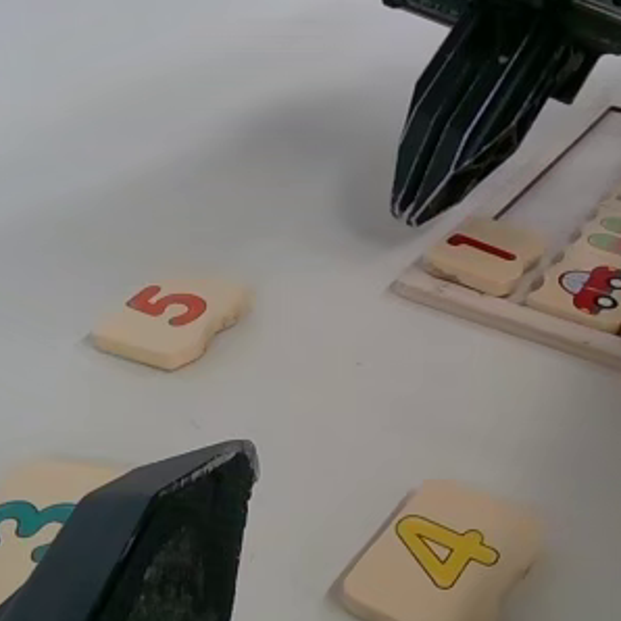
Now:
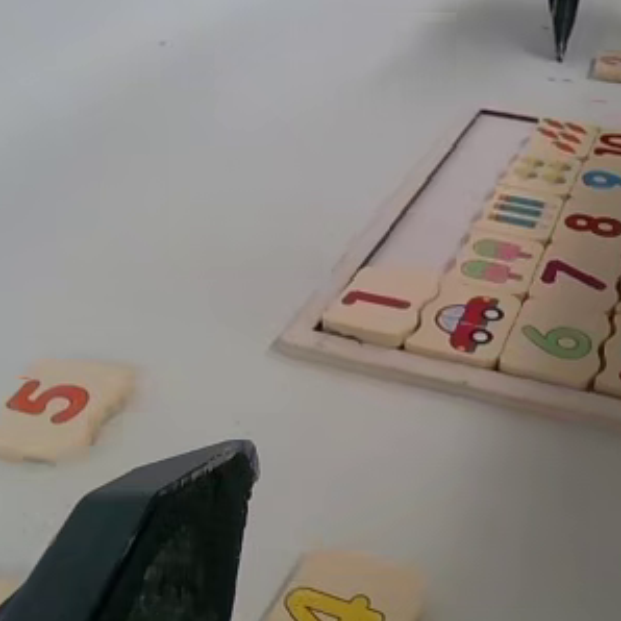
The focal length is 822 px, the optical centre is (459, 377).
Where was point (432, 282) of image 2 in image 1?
[557, 248]
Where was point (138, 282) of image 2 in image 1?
[263, 215]
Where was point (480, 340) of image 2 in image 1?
[604, 305]
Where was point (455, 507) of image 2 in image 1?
[569, 456]
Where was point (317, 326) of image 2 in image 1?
[437, 273]
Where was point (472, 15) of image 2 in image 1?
hidden
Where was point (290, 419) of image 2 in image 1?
[405, 354]
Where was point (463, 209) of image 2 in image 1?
[591, 188]
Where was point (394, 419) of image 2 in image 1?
[511, 368]
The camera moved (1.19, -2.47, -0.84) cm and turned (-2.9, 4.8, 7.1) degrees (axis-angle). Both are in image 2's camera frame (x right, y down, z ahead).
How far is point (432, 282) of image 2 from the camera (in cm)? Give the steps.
Same point in image 1: (557, 248)
Lens distortion: small
Corrected for the turn = (557, 248) rotated by (2.9, -4.8, -7.1) degrees = (469, 199)
Parallax in y = 199 - 282 = -83 px
Pixels from centre = 199 - 377 = -178 px
Depth = (focal length * move down - pixels from centre * move ahead) / parallax = (822 * (-2.47) - (-178) * (-0.84)) / (-83) = (-2030.34 - 149.52) / (-83) = -2179.86 / (-83) = 26.3 cm
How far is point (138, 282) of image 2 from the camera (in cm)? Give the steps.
Same point in image 1: (263, 215)
Lens distortion: small
Corrected for the turn = (263, 215) rotated by (2.9, -4.8, -7.1) degrees = (164, 198)
Parallax in y = 198 - 282 = -84 px
Pixels from centre = 198 - 377 = -179 px
Depth = (focal length * move down - pixels from centre * move ahead) / parallax = (822 * (-2.47) - (-179) * (-0.84)) / (-84) = (-2030.34 - 150.36) / (-84) = -2180.7 / (-84) = 26.0 cm
